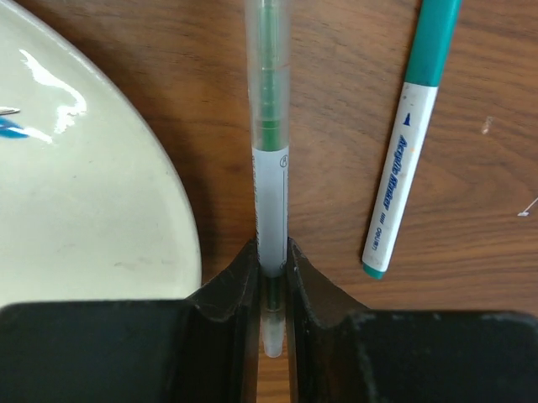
(1) Suppose a sheet of paper hides the photo's right half. Would most of the round plate at x=97, y=226 be hidden?
Solution: no
(2) If the round plate at x=97, y=226 were pushed to the left in the image, would it end up nearer the photo's centre?
Solution: no
